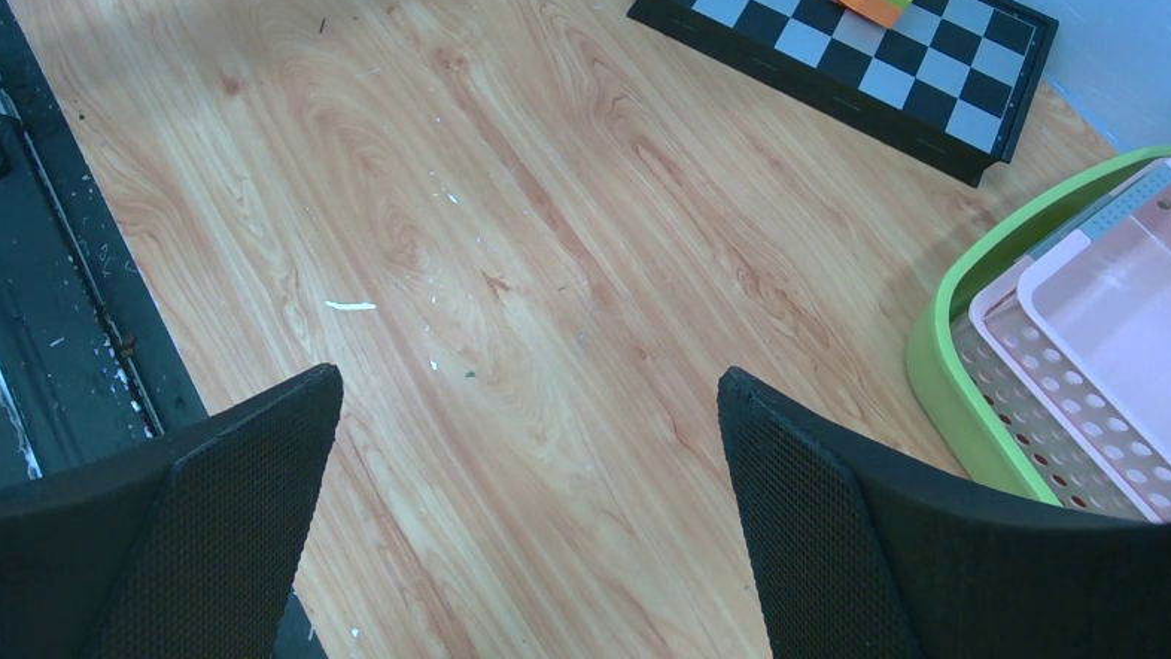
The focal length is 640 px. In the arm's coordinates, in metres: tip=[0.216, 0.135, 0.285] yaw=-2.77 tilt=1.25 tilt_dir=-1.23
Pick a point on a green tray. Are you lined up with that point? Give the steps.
Green tray: pixel (957, 316)
Where the gripper would land if lowered vertically: (504, 492)
Gap right in the picture ≈ 0.269 m
Gap up in the picture ≈ 0.098 m
Picture right, in the arm's axes = (cos(yaw), sin(yaw)) = (cos(-2.77), sin(-2.77)) = (-0.932, -0.363)
Picture up, in the arm's axes = (-sin(yaw), cos(yaw)) = (0.363, -0.932)
Move = gap right * picture right + gap up * picture up = 0.269 * (-0.932, -0.363) + 0.098 * (0.363, -0.932) = (-0.215, -0.189) m
Goal = tip + move = (0.216, 0.135) + (-0.215, -0.189) = (0.001, -0.054) m
Distance to move = sqrt((-0.215)^2 + (-0.189)^2) = 0.286 m
Lined up (within 0.02 m)? 0.286 >= 0.02, so no
